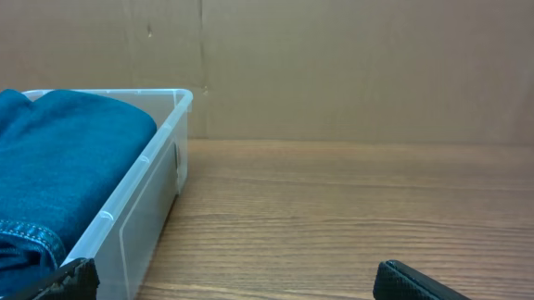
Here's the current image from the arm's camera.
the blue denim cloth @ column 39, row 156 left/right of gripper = left
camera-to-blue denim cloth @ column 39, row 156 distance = 11 in
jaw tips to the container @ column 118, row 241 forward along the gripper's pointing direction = 4 in
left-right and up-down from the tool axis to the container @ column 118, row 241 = left: 3 in; down: 3 in
